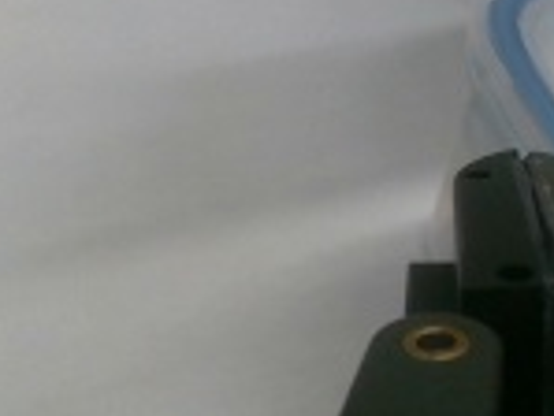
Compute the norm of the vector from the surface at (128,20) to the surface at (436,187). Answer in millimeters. 81 mm
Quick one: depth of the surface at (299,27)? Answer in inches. 8.0 in
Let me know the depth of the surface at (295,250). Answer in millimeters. 169 mm
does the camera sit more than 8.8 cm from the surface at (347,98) yep
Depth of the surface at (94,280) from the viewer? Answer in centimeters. 16.2 cm
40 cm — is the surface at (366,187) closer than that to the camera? yep
